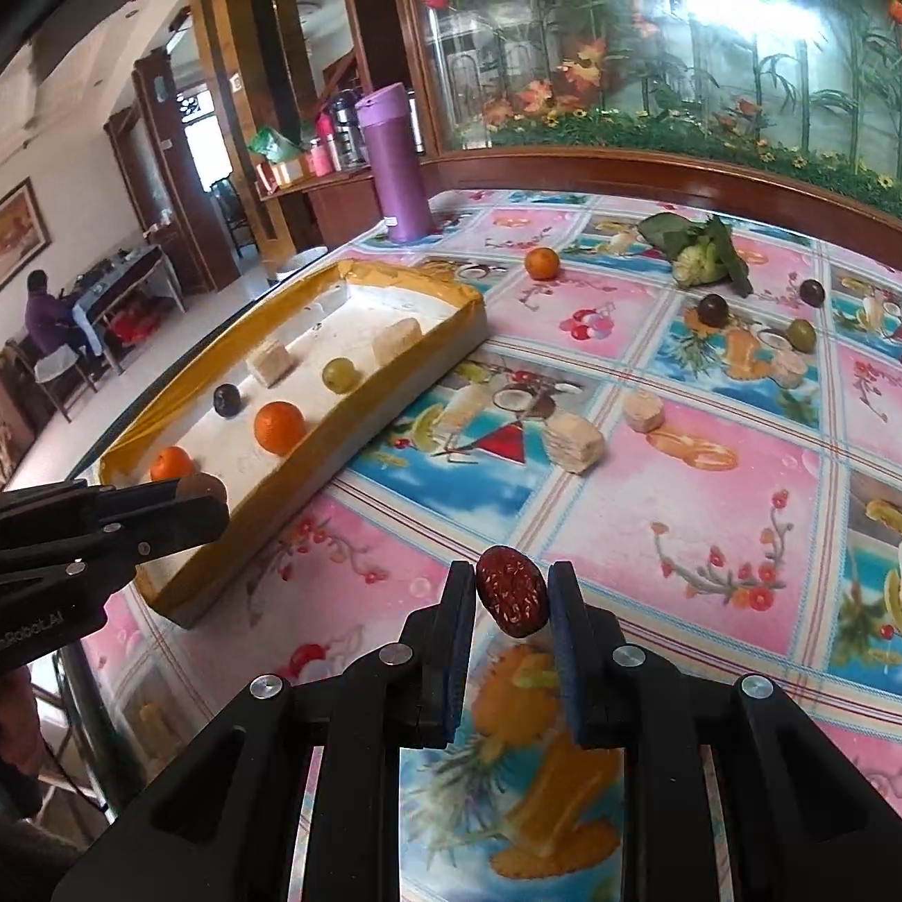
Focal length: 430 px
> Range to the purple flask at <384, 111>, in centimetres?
36 cm
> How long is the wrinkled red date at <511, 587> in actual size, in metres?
0.03 m
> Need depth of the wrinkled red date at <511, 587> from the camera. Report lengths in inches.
5 in
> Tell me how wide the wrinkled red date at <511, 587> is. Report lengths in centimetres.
2 cm
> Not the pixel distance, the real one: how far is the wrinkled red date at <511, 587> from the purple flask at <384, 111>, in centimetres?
54 cm
